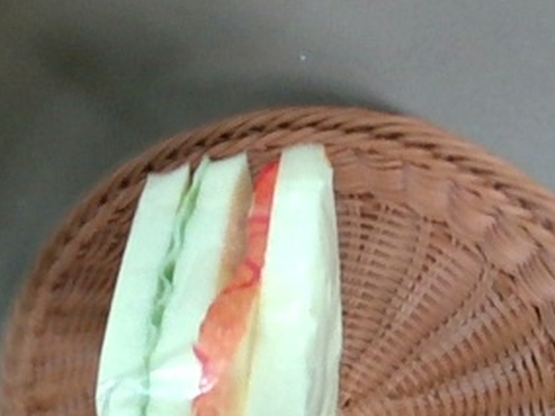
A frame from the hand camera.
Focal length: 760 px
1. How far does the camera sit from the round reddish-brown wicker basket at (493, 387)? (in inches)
approx. 13in
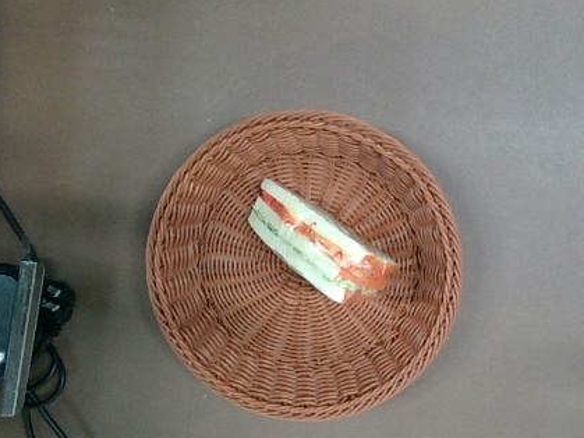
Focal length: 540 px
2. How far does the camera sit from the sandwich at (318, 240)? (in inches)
approx. 18in
